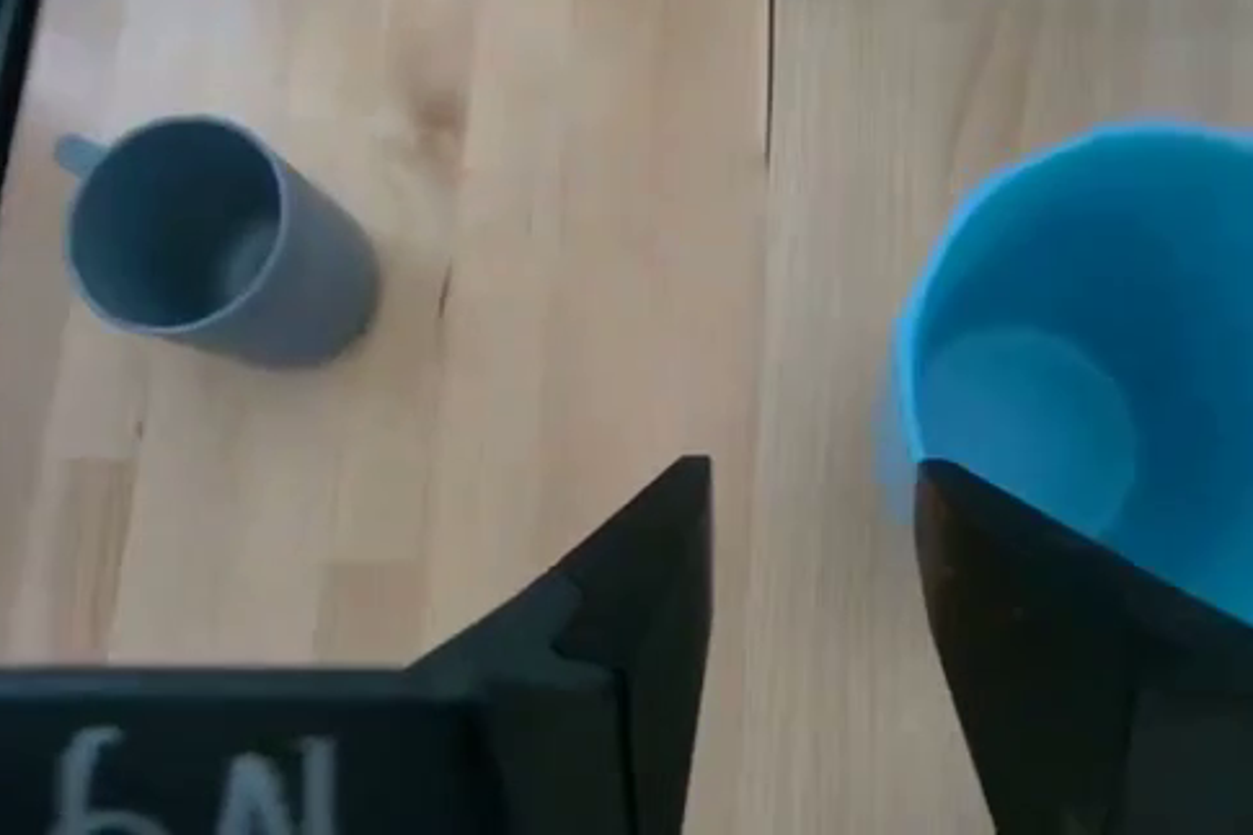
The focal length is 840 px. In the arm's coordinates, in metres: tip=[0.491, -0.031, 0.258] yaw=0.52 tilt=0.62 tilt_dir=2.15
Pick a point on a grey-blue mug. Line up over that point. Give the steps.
Grey-blue mug: pixel (218, 244)
Where the gripper would land: (782, 552)
Offset right in the image ≈ -0.252 m
Offset up in the image ≈ 0.141 m
Image right, in the arm's axes = (cos(yaw), sin(yaw)) = (cos(0.52), sin(0.52)) = (0.868, 0.497)
Image up, in the arm's axes = (-sin(yaw), cos(yaw)) = (-0.497, 0.868)
Move = offset right × image right + offset up × image up = -0.252 × (0.868, 0.497) + 0.141 × (-0.497, 0.868) = (-0.289, -0.003) m
Target = tip + move = (0.491, -0.031) + (-0.289, -0.003) = (0.202, -0.034) m
Length of the move = √((-0.289)² + (-0.003)²) = 0.289 m
Lined up before moving (within 0.02 m)? 0.289 ≥ 0.02, so no
